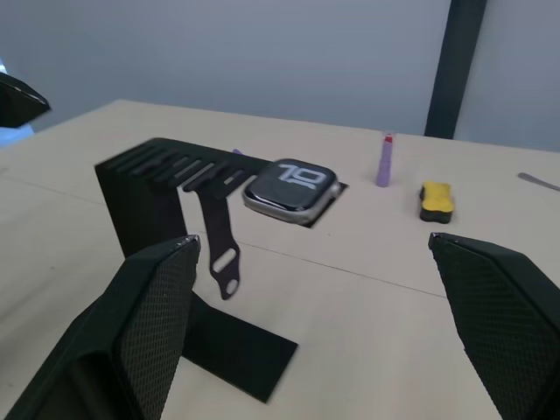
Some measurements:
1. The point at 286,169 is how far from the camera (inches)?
6
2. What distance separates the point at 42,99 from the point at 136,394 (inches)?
7
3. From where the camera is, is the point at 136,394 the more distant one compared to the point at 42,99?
no
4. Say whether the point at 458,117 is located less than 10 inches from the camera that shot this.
no
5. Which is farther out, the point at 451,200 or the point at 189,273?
point at 451,200
